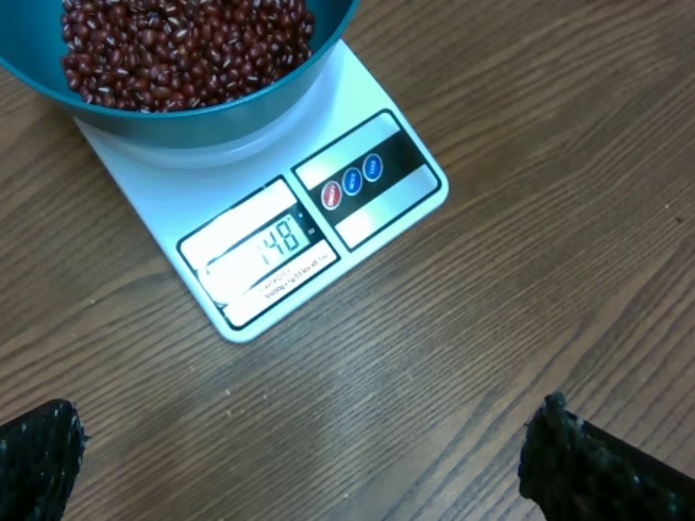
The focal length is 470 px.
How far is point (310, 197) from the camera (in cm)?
25.2
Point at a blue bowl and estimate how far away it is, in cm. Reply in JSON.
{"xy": [15, 26], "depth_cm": 20.4}
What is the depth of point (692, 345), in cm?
26.9
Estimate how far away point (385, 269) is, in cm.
26.6
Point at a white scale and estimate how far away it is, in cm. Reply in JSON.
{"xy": [272, 207], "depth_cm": 24.9}
